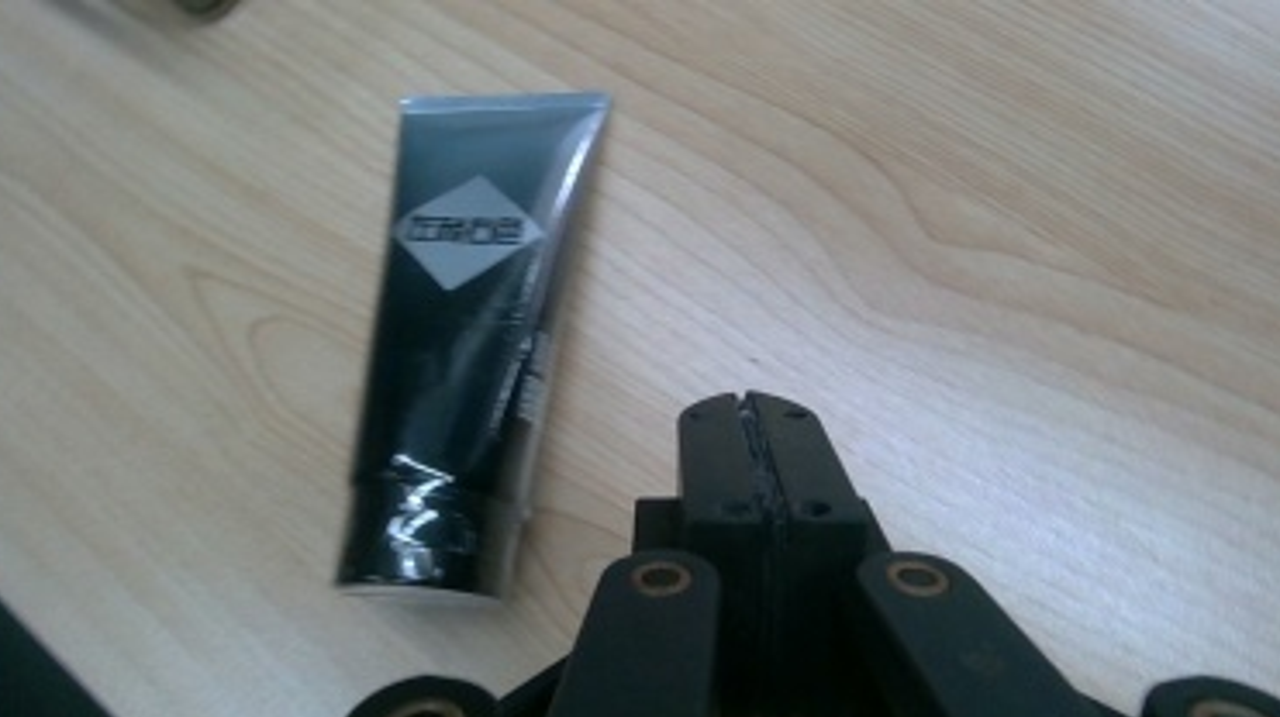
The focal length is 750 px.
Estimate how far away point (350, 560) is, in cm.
16.0
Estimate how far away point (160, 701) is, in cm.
19.2
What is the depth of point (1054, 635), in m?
0.17
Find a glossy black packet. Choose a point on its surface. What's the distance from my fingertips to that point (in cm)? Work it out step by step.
Where the fingertips would meet: pixel (737, 456), depth ≈ 11.2 cm
Glossy black packet: pixel (495, 160), depth ≈ 20.3 cm
Forward = object depth - fingertip depth = 20.3 - 11.2 = 9.1 cm
Right of the fingertips ≈ -5.9 cm
Down from the fingertips ≈ -7.5 cm
Distance = √(forward² + right² + down²) = √(9.1² + (-5.9)² + (-7.5)²) = 13.2 cm
